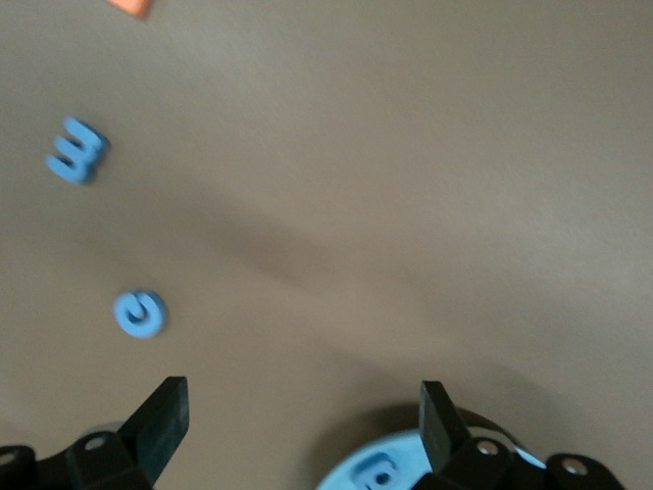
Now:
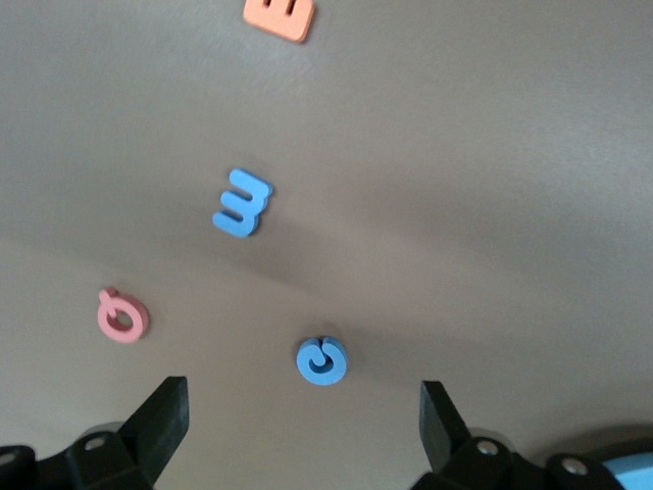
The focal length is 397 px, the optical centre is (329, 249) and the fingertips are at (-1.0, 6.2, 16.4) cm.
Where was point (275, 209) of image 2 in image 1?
[110, 163]
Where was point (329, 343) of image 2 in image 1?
[146, 294]
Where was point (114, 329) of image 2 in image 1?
out of view
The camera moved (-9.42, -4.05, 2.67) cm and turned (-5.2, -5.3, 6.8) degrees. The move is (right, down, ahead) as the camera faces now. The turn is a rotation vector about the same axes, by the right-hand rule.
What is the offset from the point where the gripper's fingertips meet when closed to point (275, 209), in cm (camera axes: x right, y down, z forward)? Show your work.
Same point in image 1: (110, 163)
Lens distortion: small
Corrected for the turn = (110, 163) rotated by (5.2, 5.3, -6.8) degrees = (141, 153)
Parallax in x = 141 - 275 = -134 px
Pixels from centre = 141 - 329 = -188 px
Depth = (focal length · move right - pixels from centre · move ahead) / parallax = (397 · (-9.42) - (-188) · 2.67) / (-134) = (-3739.74 - (-501.96)) / (-134) = -3237.78 / (-134) = 24.2 cm
Right of the camera = (x - centre x) · depth / focal length = (275 - 329) · 24.2 / 397 = -3.3 cm
Down from the camera = (y - centre y) · depth / focal length = (209 - 249) · 24.2 / 397 = -2.4 cm
Offset = (right, down, depth) - fingertips = (-3.3, -2.4, 24.2) - (-1.0, 6.2, 16.4) = (-2.3, -8.6, 7.8) cm
If I closed now, would that point be between the fingertips? no
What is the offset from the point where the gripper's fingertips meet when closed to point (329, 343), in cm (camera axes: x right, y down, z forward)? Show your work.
Same point in image 1: (146, 294)
Lens distortion: small
Corrected for the turn = (146, 294) rotated by (5.2, 5.3, -6.8) degrees = (194, 275)
Parallax in x = 194 - 329 = -135 px
Pixels from centre = 194 - 329 = -135 px
Depth = (focal length · move right - pixels from centre · move ahead) / parallax = (397 · (-9.42) - (-135) · 2.67) / (-135) = (-3739.74 - (-360.45)) / (-135) = -3379.29 / (-135) = 25.0 cm
Right of the camera = (x - centre x) · depth / focal length = (329 - 329) · 25.0 / 397 = 0.0 cm
Down from the camera = (y - centre y) · depth / focal length = (343 - 249) · 25.0 / 397 = 5.9 cm
Offset = (right, down, depth) - fingertips = (0.0, 5.9, 25.0) - (-1.0, 6.2, 16.4) = (1.0, -0.3, 8.6) cm
If I closed now, would that point be between the fingertips? no
